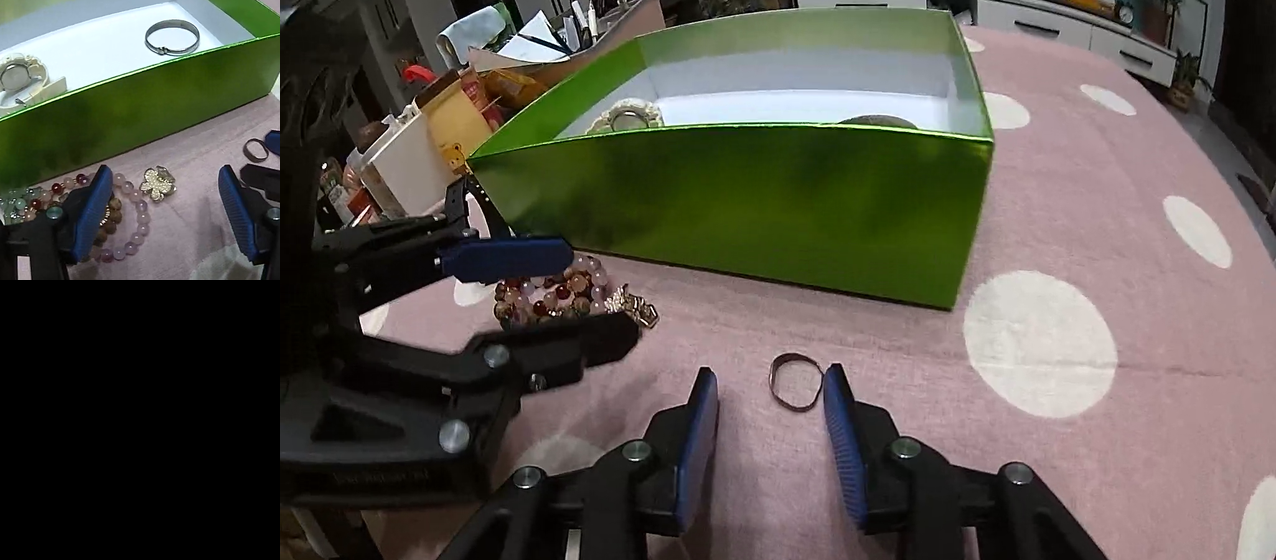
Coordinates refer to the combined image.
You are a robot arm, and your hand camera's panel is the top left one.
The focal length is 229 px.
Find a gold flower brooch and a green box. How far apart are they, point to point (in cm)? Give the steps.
Gold flower brooch: at (158, 184), depth: about 14.2 cm
Green box: at (127, 113), depth: about 13.0 cm
Difference in the image plane: about 4.9 cm
Depth difference = 14.2 - 13.0 = 1.2 cm
Distance = sqrt(difference in the image plane^2 + depth difference^2) = sqrt(4.9^2 + 1.2^2) = 5.0 cm
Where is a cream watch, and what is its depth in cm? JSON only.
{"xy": [18, 81], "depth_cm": 18.5}
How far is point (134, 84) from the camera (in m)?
0.115
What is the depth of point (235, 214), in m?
0.088
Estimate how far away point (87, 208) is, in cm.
8.1
